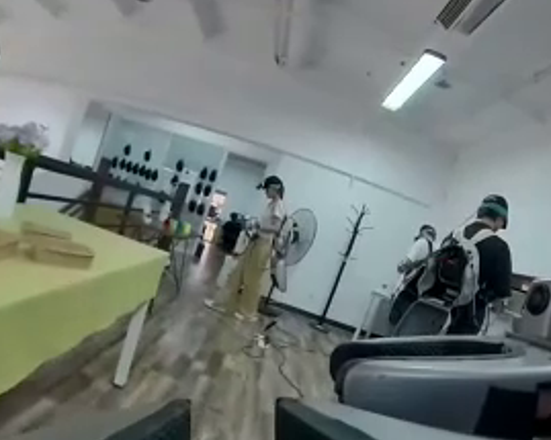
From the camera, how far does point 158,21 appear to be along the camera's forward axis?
4211mm

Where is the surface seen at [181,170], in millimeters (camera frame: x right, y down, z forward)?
(-1796, -971, 5757)

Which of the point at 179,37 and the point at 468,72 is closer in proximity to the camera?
the point at 468,72

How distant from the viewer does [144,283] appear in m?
1.162

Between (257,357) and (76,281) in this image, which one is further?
(257,357)

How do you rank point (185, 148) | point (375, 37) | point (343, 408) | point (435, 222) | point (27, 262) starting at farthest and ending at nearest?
point (185, 148)
point (435, 222)
point (375, 37)
point (27, 262)
point (343, 408)

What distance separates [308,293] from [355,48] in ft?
10.757

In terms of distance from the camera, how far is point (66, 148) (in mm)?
4422

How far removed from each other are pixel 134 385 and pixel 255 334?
1630 millimetres

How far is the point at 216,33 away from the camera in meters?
4.347

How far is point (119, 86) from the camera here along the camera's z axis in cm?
440.8

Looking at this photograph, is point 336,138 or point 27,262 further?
point 336,138

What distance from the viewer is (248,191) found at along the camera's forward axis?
5.236m

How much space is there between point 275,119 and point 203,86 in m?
1.210

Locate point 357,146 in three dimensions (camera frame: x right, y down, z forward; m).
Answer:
(1.196, -1.077, 4.464)

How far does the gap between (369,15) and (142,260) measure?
3431 millimetres

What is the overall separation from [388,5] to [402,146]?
2131 mm

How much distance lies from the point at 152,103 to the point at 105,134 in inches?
70.00

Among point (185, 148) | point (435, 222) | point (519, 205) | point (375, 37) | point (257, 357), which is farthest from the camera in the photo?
point (185, 148)

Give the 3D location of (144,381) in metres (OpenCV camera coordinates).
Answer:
(-0.717, 0.899, 1.477)

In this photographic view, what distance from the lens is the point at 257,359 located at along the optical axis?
2360 mm

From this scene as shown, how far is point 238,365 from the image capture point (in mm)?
2129

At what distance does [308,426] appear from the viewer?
84 mm
